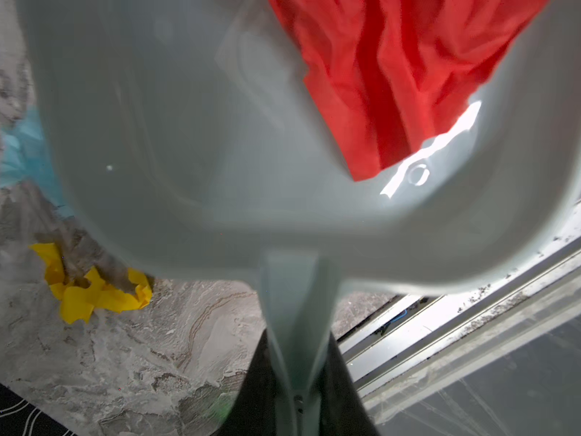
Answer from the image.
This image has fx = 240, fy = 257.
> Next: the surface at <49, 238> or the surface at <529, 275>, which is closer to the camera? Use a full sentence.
Looking at the surface at <49, 238> and the surface at <529, 275>, what sits nearer the lens is the surface at <529, 275>.
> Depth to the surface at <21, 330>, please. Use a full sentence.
The estimated depth of the surface at <21, 330> from the camera is 31 cm.
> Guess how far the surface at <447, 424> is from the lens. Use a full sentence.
In camera coordinates, the surface at <447, 424> has a depth of 23 cm.
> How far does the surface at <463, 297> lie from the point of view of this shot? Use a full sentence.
The surface at <463, 297> has a depth from the camera of 18 cm.
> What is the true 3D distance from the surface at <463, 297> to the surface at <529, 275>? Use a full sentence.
As the crow flies, the surface at <463, 297> to the surface at <529, 275> is 5 cm.
